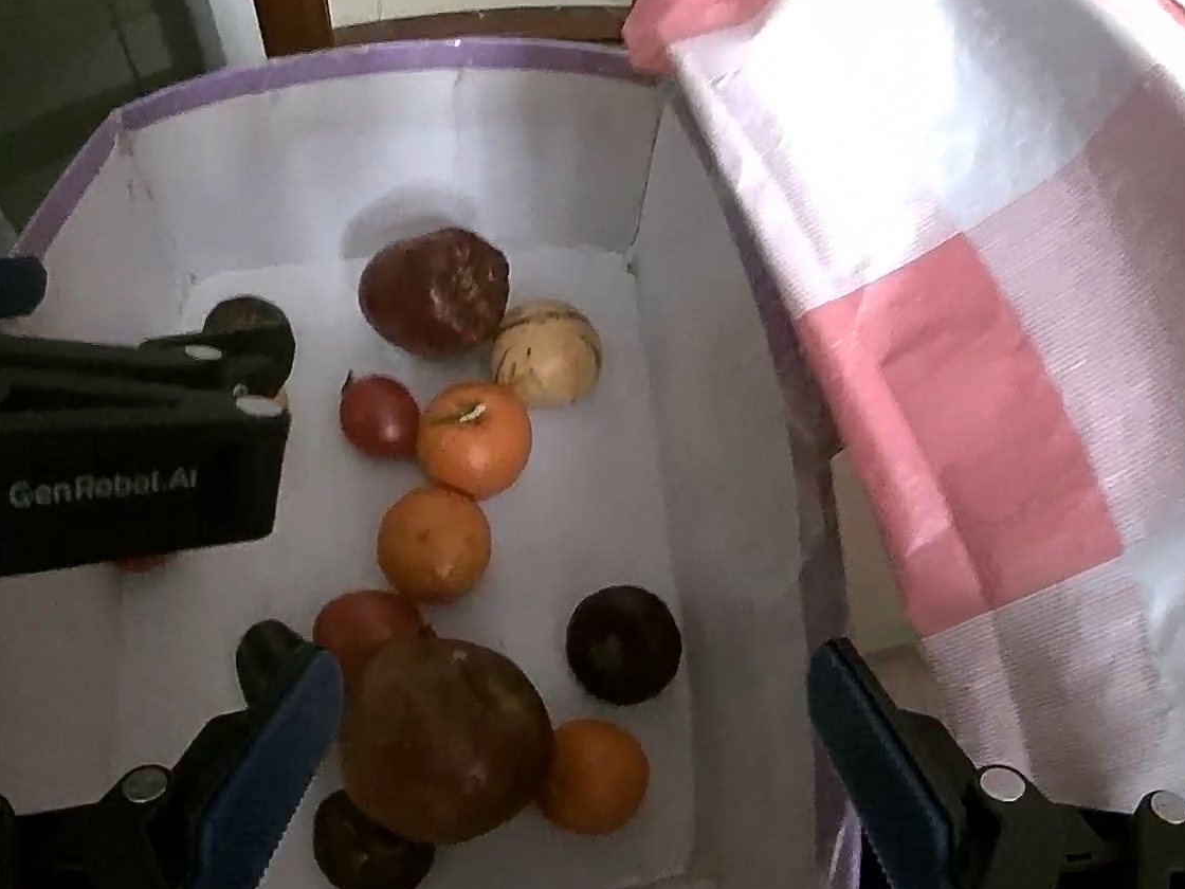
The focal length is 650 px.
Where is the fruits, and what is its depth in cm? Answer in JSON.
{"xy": [432, 542], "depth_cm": 22.5}
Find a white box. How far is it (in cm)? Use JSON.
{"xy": [711, 367], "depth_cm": 22.2}
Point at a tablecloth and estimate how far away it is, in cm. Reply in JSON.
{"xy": [1049, 326], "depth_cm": 7.8}
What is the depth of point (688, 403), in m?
0.245
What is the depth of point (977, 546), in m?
0.088
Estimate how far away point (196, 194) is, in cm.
24.9
